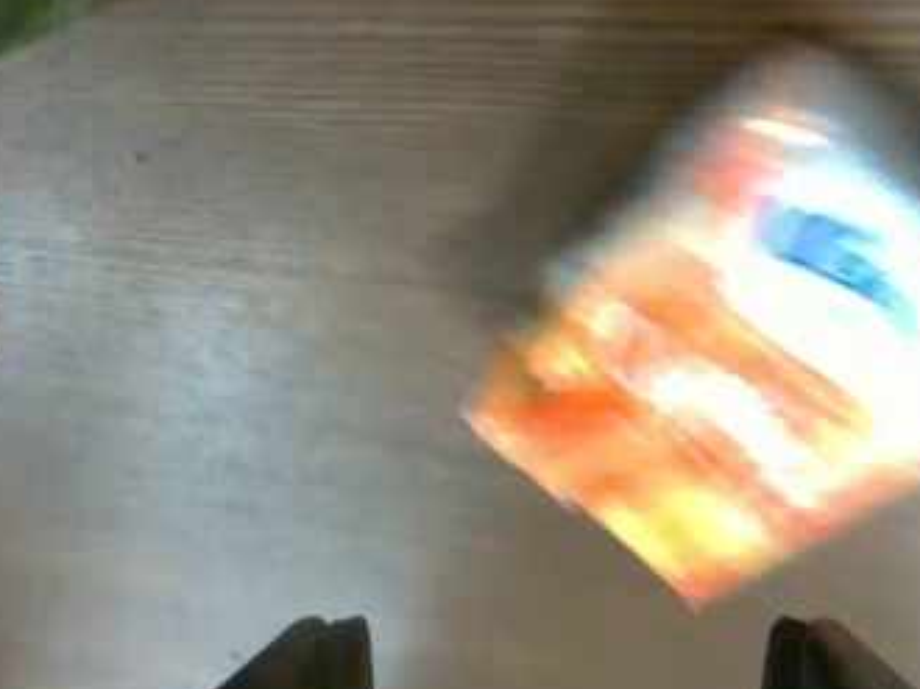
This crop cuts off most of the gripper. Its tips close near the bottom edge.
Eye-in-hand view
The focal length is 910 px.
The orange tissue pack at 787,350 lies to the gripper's right.
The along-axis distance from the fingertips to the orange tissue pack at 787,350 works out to 3 cm.
